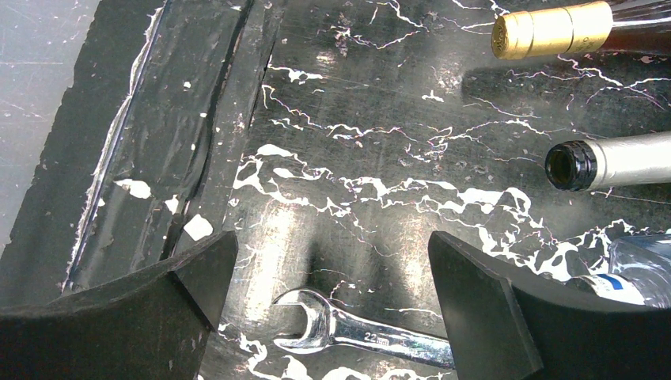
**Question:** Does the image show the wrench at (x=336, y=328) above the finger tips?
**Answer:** No.

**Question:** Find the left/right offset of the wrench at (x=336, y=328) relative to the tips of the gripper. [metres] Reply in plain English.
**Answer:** 0.002 m to the right to line up with the wrench at (x=336, y=328).

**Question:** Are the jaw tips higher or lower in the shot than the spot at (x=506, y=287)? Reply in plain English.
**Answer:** The jaw tips are higher in the shot.

